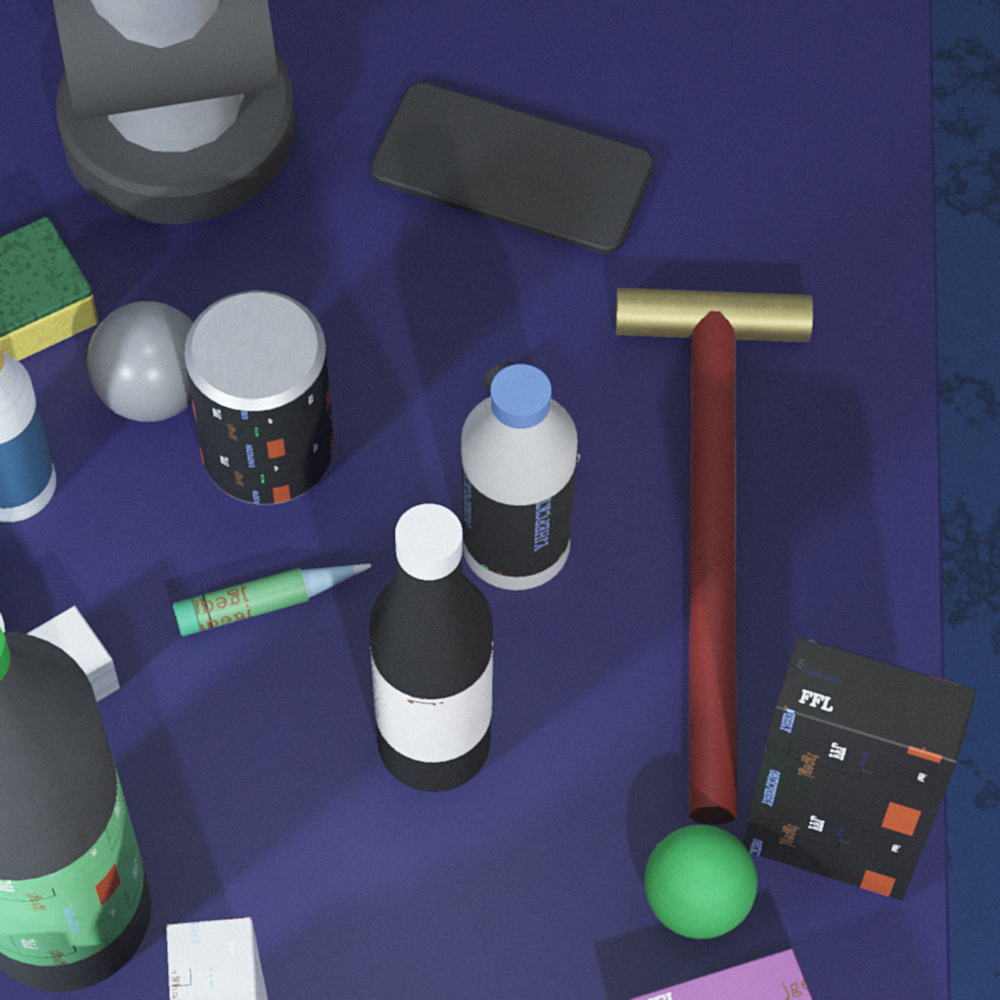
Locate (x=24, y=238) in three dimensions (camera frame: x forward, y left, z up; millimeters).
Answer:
(1554, 270, 148)

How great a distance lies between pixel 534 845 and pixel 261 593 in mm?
201

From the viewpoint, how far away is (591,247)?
1.592 metres

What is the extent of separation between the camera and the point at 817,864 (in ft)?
4.595

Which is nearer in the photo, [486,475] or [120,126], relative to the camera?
[486,475]

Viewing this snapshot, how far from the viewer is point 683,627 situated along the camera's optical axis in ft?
4.855

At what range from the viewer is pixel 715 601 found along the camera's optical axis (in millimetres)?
1459

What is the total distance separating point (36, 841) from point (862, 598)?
50.0 cm

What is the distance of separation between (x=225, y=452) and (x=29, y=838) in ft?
1.059

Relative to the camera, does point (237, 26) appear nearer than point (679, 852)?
No

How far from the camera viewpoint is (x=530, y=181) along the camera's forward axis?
1611 millimetres

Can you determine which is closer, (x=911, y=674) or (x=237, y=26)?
(x=911, y=674)

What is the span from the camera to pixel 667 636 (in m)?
1.477

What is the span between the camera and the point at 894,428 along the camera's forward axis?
5.057 feet

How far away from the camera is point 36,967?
53.00 inches

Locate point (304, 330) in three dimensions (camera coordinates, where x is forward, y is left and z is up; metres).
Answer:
(1.439, 0.103, 0.089)

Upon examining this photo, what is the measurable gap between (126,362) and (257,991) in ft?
1.357
